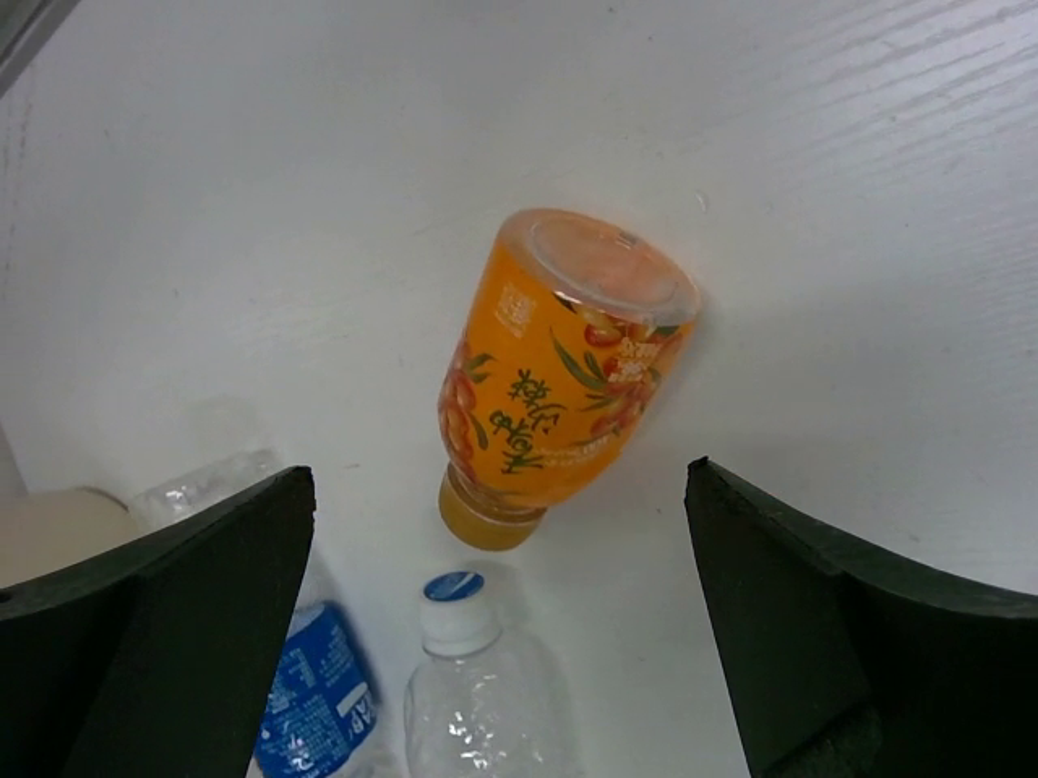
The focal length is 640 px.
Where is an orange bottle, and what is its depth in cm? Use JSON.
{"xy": [560, 373], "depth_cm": 17.2}
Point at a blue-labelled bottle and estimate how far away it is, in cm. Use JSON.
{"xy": [312, 707], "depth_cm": 30.8}
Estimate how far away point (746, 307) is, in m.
0.201
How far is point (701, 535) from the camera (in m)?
0.135
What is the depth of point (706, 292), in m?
0.206
